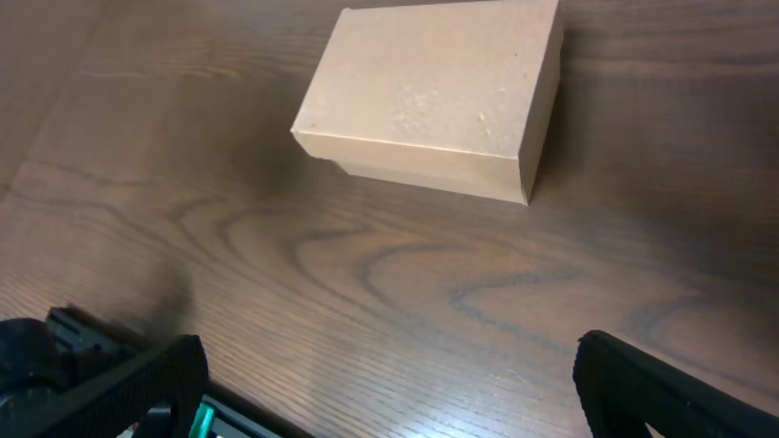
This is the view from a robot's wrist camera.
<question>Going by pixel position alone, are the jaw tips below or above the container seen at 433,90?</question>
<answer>below</answer>
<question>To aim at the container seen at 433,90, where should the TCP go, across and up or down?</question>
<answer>right by 3.5 centimeters, then up by 3.4 centimeters</answer>
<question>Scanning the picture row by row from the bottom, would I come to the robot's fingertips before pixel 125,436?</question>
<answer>no</answer>
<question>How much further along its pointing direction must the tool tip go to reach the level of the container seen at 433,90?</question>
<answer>about 24.1 centimeters</answer>
